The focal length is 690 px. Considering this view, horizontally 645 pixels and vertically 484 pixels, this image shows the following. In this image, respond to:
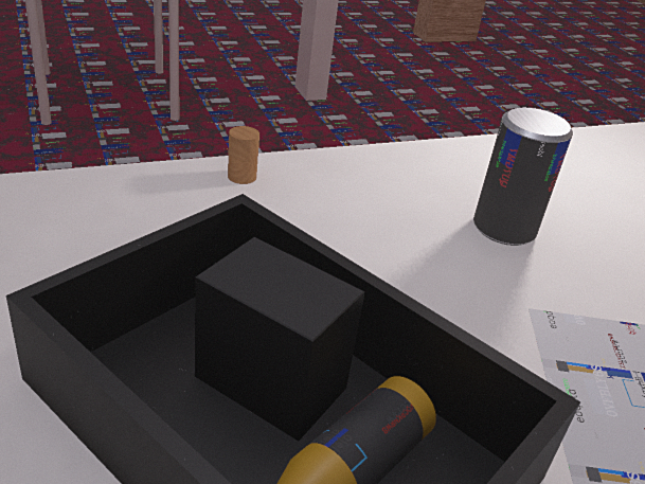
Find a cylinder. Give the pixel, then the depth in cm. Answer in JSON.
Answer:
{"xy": [243, 155], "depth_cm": 69.9}

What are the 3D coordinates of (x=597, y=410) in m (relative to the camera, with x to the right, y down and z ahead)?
(0.206, 0.126, 0.511)

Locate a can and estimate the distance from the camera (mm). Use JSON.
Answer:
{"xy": [521, 175], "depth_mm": 634}

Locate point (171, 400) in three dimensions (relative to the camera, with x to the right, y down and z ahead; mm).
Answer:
(-104, 109, 470)

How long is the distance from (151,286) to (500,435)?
10.64 inches

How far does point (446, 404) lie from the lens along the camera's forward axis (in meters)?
0.477

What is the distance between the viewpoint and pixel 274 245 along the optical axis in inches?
21.32

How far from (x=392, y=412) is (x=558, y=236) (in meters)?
0.361

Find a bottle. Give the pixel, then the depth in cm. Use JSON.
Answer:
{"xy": [350, 458], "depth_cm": 39.7}

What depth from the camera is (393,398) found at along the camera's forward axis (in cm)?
43.5

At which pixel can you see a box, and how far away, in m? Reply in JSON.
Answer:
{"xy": [275, 335], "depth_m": 0.418}

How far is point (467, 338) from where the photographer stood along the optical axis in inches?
17.65

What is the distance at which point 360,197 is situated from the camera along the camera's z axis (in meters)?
0.724

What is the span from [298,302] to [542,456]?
17.0cm

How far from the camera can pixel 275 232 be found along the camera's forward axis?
1.754ft

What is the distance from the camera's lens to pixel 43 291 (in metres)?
0.440

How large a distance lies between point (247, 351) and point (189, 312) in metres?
0.118

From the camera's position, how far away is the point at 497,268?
647 mm
